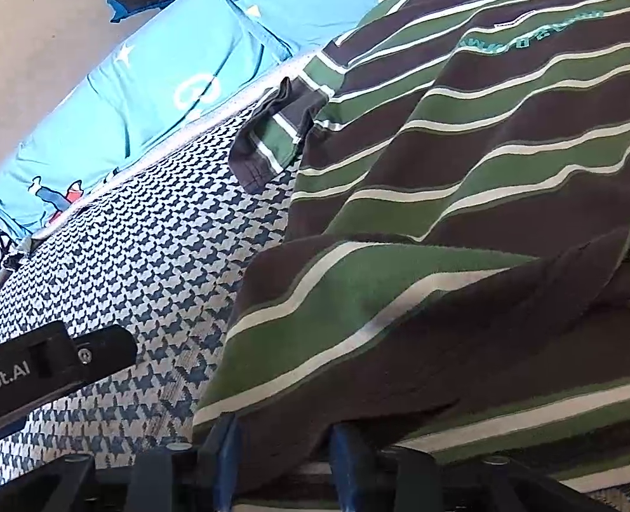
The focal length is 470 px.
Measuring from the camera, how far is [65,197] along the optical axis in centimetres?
77.4

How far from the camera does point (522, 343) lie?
0.132 meters

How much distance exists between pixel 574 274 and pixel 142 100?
25.39 inches

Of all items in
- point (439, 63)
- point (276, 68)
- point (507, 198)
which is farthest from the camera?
point (276, 68)

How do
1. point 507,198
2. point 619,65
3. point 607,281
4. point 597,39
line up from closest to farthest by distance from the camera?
1. point 607,281
2. point 507,198
3. point 619,65
4. point 597,39

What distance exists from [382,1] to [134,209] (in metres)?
0.371

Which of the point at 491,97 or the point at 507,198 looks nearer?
the point at 507,198

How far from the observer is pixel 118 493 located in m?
0.076

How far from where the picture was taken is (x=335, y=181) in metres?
0.307

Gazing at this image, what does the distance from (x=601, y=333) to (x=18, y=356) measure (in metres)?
0.173

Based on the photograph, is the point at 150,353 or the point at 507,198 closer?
the point at 507,198

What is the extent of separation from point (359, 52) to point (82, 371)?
399 millimetres

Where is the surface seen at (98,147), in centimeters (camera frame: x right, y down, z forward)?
(-34.4, -18.5, 69.8)

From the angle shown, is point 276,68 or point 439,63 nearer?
point 439,63

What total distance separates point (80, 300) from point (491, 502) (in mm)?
474

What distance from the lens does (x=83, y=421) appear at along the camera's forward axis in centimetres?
27.7

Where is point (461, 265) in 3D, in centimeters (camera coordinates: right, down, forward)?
(4.5, 0.2, 14.2)

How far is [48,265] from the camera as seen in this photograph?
2.038 ft

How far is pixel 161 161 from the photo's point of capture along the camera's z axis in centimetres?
63.0

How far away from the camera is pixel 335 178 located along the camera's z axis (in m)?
0.309

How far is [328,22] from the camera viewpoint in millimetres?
507

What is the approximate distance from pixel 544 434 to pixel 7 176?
979 millimetres

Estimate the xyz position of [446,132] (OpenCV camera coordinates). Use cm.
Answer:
(7.6, -7.3, 26.2)
